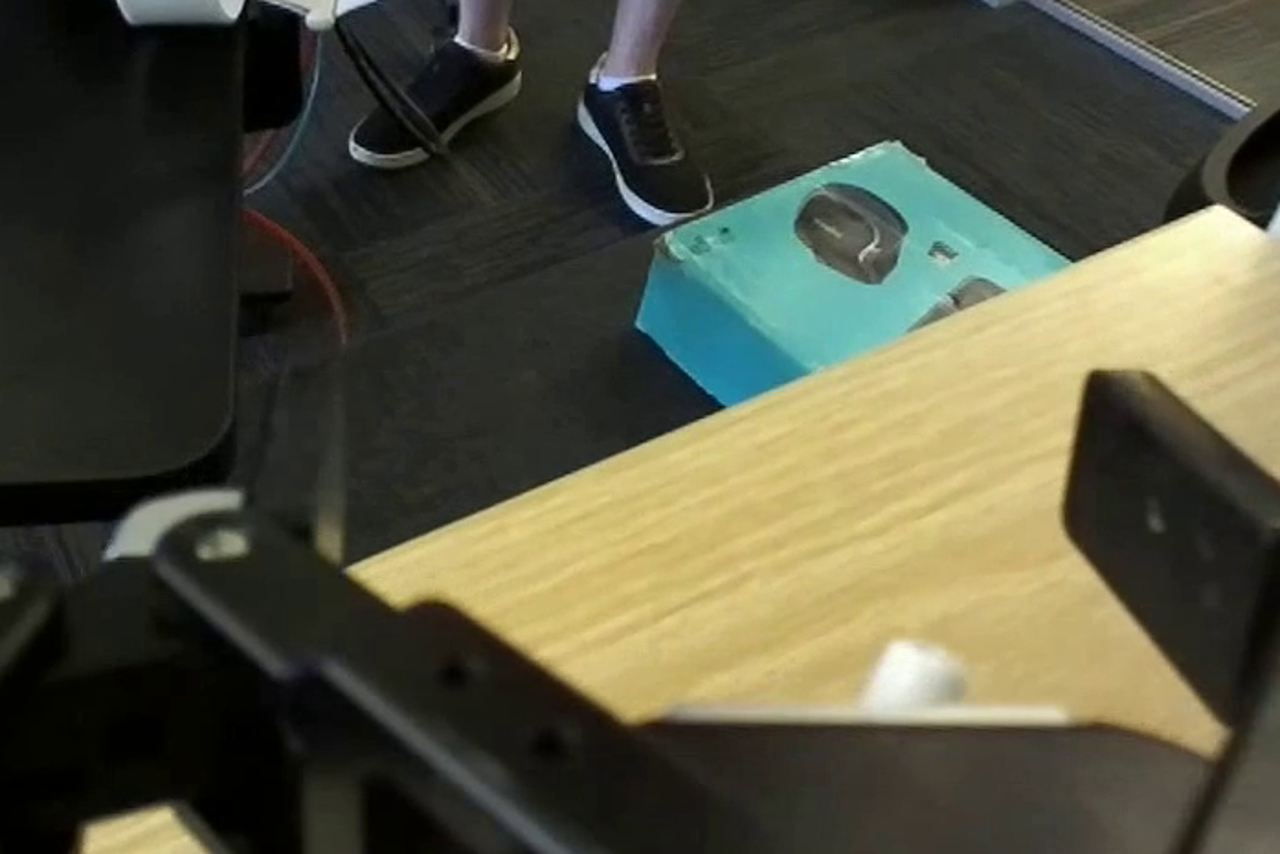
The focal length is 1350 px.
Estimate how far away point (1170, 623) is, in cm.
13.9
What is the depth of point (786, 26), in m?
1.991
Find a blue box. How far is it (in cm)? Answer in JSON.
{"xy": [853, 256], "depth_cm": 63.6}
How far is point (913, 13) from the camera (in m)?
2.032
